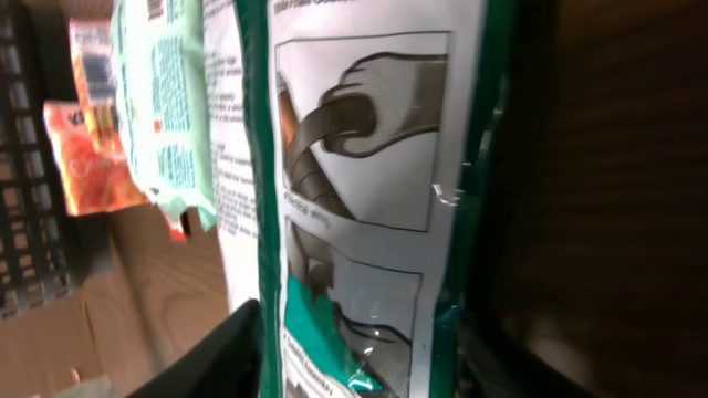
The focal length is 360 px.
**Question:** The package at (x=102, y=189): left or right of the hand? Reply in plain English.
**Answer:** Relative to the end effector, the package at (x=102, y=189) falls on the left.

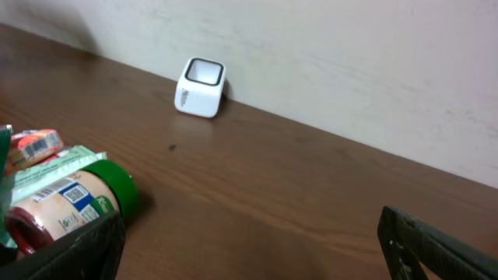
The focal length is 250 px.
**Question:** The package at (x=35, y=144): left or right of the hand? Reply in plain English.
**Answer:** Relative to the end effector, the package at (x=35, y=144) falls on the left.

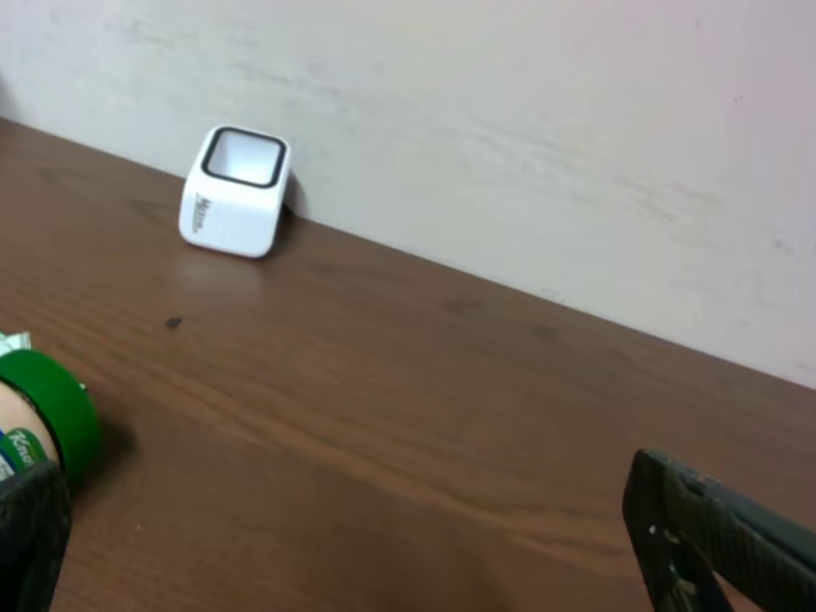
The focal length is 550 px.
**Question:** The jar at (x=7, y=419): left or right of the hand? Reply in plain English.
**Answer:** Relative to the end effector, the jar at (x=7, y=419) falls on the left.

